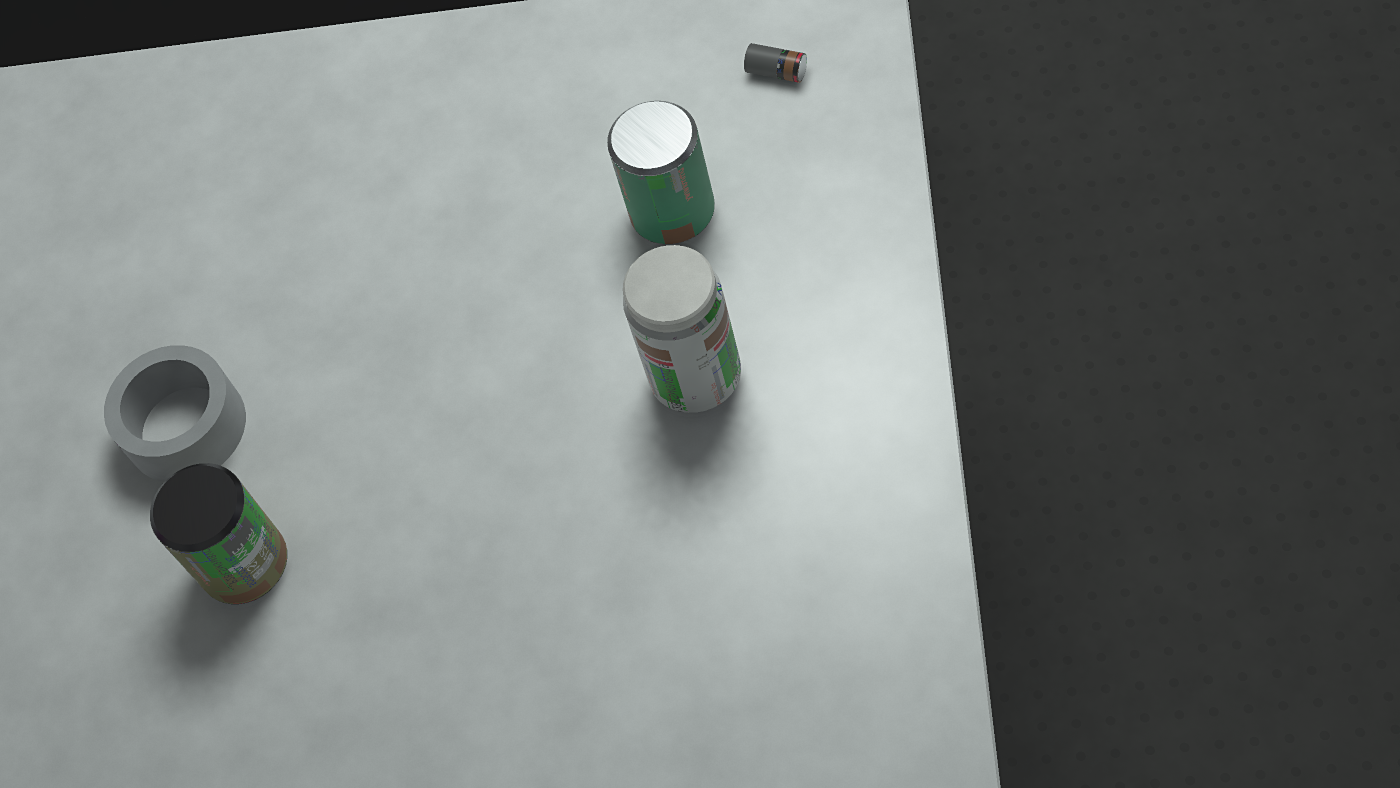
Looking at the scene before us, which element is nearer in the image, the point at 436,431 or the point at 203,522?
the point at 203,522

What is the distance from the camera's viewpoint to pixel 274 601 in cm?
158.8

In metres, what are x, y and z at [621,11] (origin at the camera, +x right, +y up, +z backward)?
(-0.071, 0.348, -1.826)

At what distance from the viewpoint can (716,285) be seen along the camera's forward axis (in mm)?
1515

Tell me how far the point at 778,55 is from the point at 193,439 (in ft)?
1.948

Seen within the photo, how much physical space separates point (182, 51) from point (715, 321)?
66.9 cm

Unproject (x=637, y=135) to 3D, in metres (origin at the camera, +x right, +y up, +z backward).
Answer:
(-0.050, 0.209, -1.619)

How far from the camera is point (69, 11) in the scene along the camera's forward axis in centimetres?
224.4

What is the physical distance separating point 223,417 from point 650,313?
382 mm

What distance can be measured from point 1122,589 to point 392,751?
97.8cm

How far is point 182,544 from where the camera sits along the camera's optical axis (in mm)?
1498

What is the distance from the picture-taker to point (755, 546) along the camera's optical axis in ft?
5.089

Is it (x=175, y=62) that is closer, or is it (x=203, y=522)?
(x=203, y=522)

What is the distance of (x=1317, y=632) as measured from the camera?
7.033 ft

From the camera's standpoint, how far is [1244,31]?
2.531 meters

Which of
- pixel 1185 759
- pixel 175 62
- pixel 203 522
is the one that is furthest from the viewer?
pixel 1185 759

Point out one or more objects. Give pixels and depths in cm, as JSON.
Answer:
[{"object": "jar", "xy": [681, 328], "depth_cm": 150.1}, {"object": "can", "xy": [661, 172], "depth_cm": 160.2}]

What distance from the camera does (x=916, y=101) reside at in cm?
173.1
